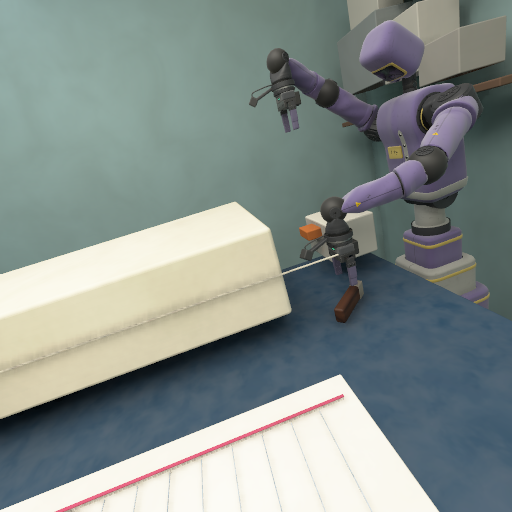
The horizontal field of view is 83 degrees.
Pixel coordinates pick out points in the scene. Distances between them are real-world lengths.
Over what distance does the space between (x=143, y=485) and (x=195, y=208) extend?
153.0cm

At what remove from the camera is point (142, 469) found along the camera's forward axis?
0.471 meters

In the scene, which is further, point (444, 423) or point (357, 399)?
point (357, 399)

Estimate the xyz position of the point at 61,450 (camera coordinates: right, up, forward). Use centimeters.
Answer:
(-37.8, -37.8, 55.7)

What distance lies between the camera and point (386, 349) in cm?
57.1

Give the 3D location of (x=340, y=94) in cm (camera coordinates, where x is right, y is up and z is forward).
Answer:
(28.1, 53.8, 95.4)

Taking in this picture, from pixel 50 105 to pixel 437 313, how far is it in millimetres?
1946

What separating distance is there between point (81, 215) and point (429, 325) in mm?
1807

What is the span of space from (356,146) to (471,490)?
1917mm

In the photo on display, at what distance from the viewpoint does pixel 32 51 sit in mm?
1426

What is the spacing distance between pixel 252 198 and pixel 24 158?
1278mm

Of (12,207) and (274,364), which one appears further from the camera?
(12,207)

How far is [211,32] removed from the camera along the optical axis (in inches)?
61.36

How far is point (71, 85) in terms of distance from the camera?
1.498m

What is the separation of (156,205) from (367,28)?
1398 millimetres

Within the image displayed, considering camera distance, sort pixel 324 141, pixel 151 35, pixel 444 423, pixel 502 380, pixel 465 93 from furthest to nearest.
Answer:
pixel 324 141
pixel 151 35
pixel 465 93
pixel 502 380
pixel 444 423

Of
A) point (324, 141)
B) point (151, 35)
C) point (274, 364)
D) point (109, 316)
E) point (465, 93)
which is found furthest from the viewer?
point (324, 141)

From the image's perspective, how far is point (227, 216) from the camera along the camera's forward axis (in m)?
0.798

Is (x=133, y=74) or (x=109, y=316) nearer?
(x=109, y=316)

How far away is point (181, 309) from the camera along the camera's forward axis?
57.4 cm

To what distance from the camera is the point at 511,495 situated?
0.324m

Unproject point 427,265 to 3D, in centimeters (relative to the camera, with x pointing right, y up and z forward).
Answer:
(60.2, -3.3, 100.5)

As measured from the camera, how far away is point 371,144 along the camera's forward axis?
1.931 metres
